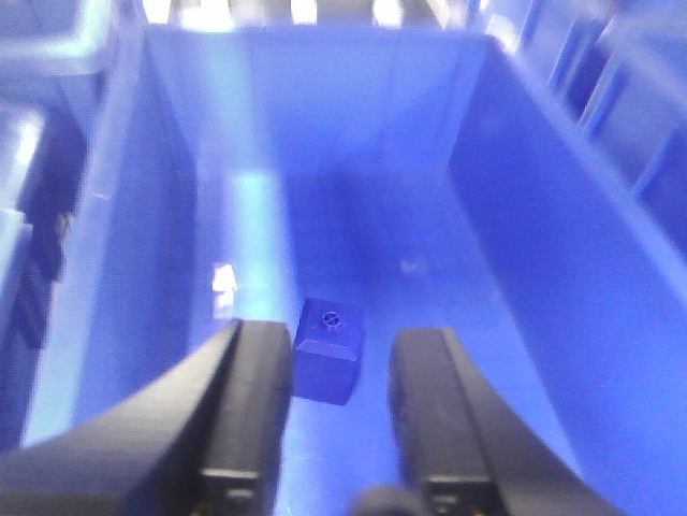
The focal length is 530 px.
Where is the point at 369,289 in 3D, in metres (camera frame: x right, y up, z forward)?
(0.036, -0.052, 0.491)

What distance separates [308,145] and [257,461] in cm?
50.2

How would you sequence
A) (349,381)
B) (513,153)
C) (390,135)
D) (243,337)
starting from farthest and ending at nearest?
(390,135)
(513,153)
(349,381)
(243,337)

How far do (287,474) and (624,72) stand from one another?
0.463 metres

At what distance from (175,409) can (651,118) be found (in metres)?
0.519

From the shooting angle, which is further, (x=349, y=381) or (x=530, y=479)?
(x=349, y=381)

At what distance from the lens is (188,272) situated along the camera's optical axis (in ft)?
1.597

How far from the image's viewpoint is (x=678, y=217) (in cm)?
45.5

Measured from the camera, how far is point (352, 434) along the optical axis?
0.391 meters

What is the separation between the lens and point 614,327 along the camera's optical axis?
350mm

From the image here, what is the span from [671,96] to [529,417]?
29.1 cm

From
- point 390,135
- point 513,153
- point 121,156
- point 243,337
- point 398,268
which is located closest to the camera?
point 243,337

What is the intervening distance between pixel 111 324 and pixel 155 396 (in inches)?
8.90

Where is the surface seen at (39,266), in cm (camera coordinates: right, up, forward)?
(-21.1, -2.3, 38.6)

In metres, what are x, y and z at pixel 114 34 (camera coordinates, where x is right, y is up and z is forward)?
(-0.169, 0.156, 0.418)

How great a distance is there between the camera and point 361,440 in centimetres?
38.9

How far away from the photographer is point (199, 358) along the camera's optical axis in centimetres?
9.5

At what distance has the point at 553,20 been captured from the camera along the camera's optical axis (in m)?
0.616

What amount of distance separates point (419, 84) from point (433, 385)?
0.480 metres

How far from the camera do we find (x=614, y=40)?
519 millimetres

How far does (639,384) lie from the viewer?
329mm

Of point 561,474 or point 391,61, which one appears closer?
point 561,474
